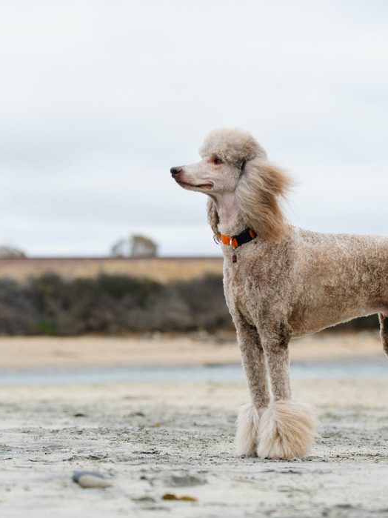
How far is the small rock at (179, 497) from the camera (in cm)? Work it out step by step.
Endpoints: (160, 496), (197, 498)
Actual size ~ 17.2 cm
Apparent size = sqrt((197 - 160)**2 + (498 - 496)**2) = 37 px
Focal length ~ 900 px
Distance from the camera = focal length * actual size / apparent size = 900 * 17.2 / 37 = 418.4 cm
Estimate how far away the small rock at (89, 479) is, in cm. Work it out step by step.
Endpoints: (72, 481), (110, 481)
Actual size ~ 19.1 cm
Apparent size = 110 - 72 = 38 px
Distance from the camera = focal length * actual size / apparent size = 900 * 19.1 / 38 = 452.4 cm
